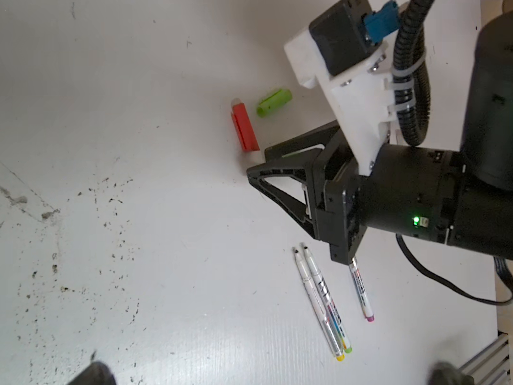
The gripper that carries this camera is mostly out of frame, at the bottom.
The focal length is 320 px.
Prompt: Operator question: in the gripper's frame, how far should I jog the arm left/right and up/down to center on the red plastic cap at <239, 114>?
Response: left: 0.028 m, up: 0.023 m

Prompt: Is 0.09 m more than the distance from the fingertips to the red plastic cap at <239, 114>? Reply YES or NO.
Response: NO

